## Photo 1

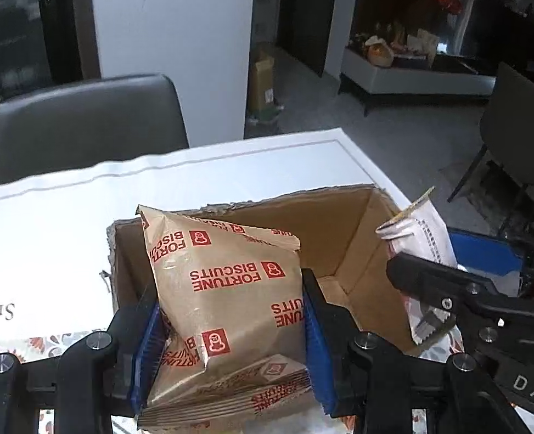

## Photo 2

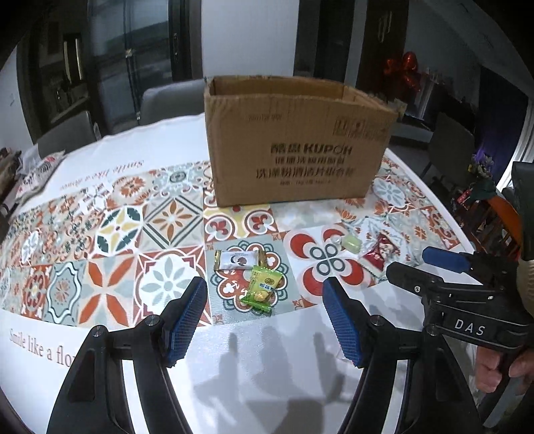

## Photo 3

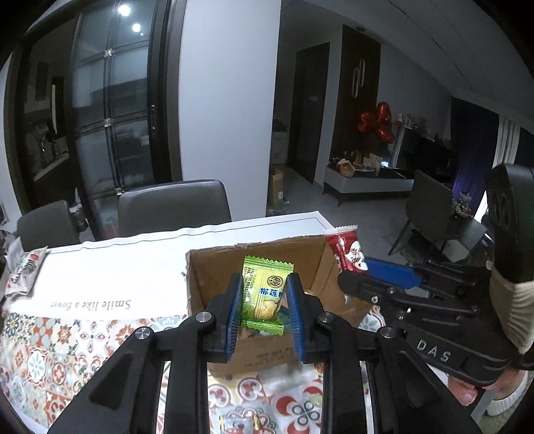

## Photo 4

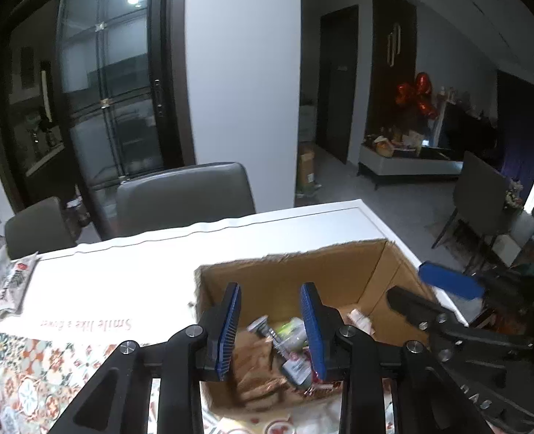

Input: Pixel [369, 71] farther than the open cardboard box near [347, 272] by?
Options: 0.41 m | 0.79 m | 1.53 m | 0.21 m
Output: 1.53 m
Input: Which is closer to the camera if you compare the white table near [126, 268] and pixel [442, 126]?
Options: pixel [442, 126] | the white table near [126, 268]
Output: the white table near [126, 268]
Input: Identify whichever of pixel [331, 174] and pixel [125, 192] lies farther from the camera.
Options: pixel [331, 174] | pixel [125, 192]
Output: pixel [331, 174]
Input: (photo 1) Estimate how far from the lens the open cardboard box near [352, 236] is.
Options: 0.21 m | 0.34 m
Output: 0.34 m
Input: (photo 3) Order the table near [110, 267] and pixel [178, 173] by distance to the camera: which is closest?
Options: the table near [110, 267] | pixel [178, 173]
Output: the table near [110, 267]
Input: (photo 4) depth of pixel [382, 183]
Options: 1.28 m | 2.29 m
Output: 2.29 m
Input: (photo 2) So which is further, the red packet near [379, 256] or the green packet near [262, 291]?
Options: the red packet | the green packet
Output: the red packet
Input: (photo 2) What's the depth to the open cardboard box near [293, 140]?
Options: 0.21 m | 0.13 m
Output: 0.21 m
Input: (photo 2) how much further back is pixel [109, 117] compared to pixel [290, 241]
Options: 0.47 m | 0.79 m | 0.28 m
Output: 0.79 m
